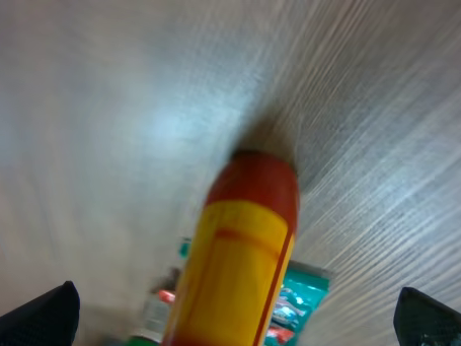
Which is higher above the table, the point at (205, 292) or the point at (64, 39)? the point at (205, 292)
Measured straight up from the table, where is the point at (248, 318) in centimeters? 10 centimeters
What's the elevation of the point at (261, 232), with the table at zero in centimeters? 6 centimeters
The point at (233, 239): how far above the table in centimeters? 7 centimeters
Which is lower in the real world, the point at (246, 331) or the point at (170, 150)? the point at (170, 150)
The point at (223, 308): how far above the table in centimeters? 10 centimeters
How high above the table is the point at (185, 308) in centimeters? 10 centimeters
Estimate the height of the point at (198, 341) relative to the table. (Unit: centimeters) 12 centimeters
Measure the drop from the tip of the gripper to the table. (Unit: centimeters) 12 centimeters
